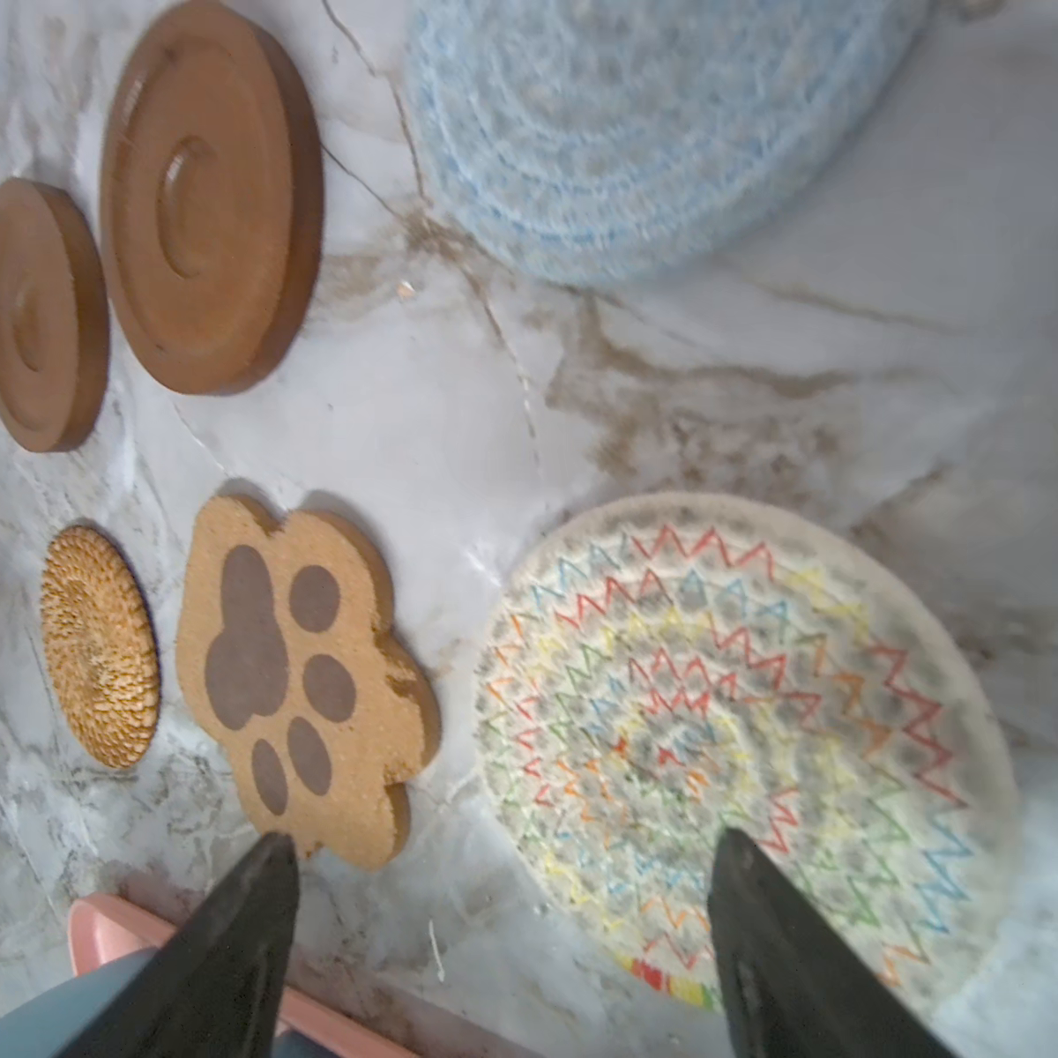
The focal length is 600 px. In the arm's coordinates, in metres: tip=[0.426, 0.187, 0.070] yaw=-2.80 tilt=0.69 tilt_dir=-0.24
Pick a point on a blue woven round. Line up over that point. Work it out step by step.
Blue woven round: at (624, 126)
Spot straight below the gripper: (621, 751)
Error right in the picture ≈ -0.001 m
Error up in the picture ≈ 0.120 m
Picture right, in the arm's axes = (cos(yaw), sin(yaw)) = (cos(-2.80), sin(-2.80)) = (-0.942, -0.335)
Picture up, in the arm's axes = (-sin(yaw), cos(yaw)) = (0.335, -0.942)
Move = error right * picture right + error up * picture up = -0.001 * (-0.942, -0.335) + 0.120 * (0.335, -0.942) = (0.041, -0.113) m
Goal = tip + move = (0.426, 0.187) + (0.041, -0.113) = (0.467, 0.074) m
Distance to move = sqrt(0.041^2 + (-0.113)^2) = 0.120 m
Lined up to begin with (within 0.02 m)? 0.120 >= 0.02, so no
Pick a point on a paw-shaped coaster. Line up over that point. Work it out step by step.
Paw-shaped coaster: at (307, 689)
Spot straight below the gripper: (621, 751)
Error right in the picture ≈ -0.105 m
Error up in the picture ≈ -0.008 m, after correcting for the viewing angle (in raw pixels, the point is above the landing spot)
Picture right, in the arm's axes = (cos(yaw), sin(yaw)) = (cos(-2.80), sin(-2.80)) = (-0.942, -0.335)
Picture up, in the arm's axes = (-sin(yaw), cos(yaw)) = (0.335, -0.942)
Move = error right * picture right + error up * picture up = -0.105 * (-0.942, -0.335) + (-0.008) * (0.335, -0.942) = (0.096, 0.043) m
Goal = tip + move = (0.426, 0.187) + (0.096, 0.043) = (0.522, 0.230) m
Distance to move = sqrt(0.096^2 + 0.043^2) = 0.105 m
Lined up to begin with (within 0.02 m)? 0.105 >= 0.02, so no
